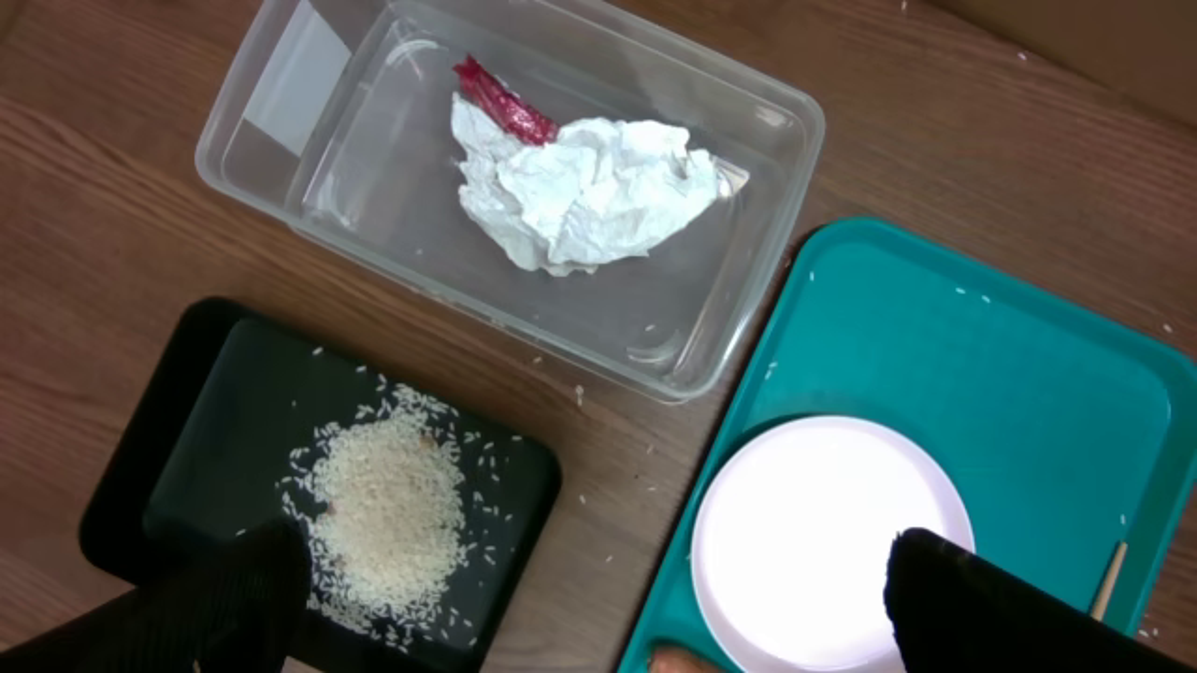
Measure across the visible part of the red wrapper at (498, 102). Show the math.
Physical size ≈ 8.0 cm
Edge pixels: (454, 67), (548, 141)
Size in pixels = √((548 - 454)² + (141 - 67)²) = 120 px
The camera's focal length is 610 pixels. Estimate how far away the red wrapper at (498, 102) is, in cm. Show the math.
Distance from the camera = focal length × physical size / size in pixels = 610 × 8.0 / 120 = 40.7 cm
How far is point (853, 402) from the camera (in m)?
0.423
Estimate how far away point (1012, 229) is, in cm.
43.6
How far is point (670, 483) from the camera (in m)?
0.423
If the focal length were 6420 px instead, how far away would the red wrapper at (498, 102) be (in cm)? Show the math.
Distance from the camera = focal length × physical size / size in pixels = 6420 × 8.0 / 120 = 428.0 cm
